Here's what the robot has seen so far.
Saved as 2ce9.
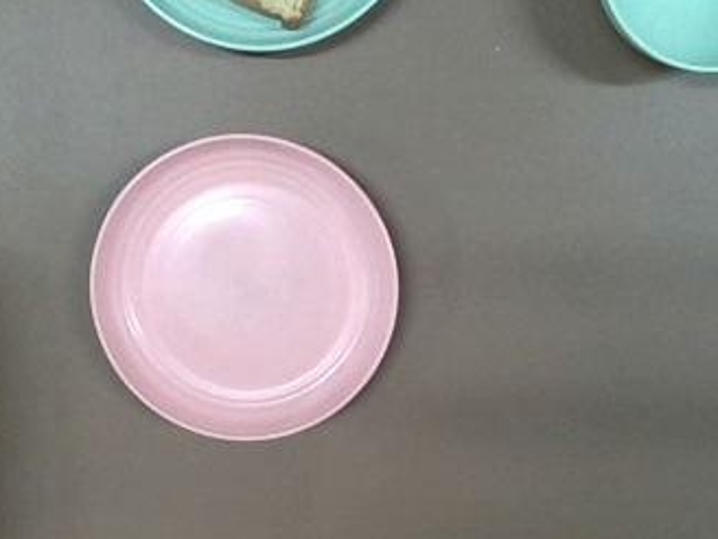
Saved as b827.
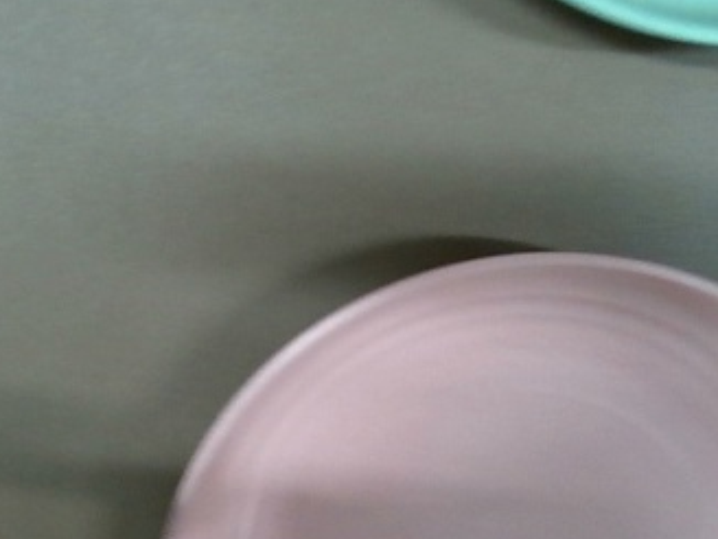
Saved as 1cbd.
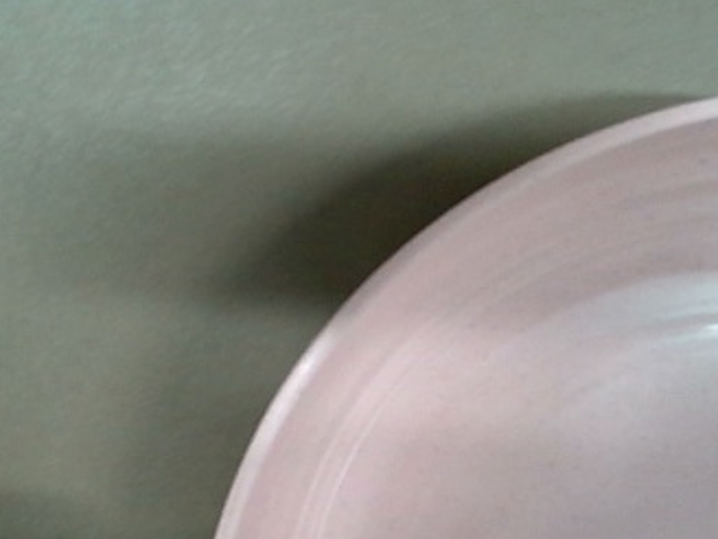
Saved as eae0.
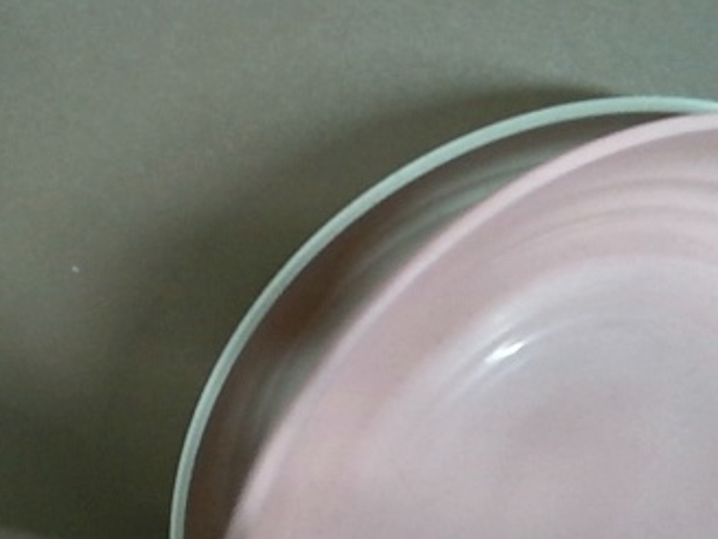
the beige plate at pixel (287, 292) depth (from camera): 16.1 cm
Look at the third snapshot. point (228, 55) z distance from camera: 15.1 cm
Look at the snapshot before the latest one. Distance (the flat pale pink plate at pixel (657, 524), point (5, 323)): 13.1 cm
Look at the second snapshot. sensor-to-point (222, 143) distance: 22.1 cm
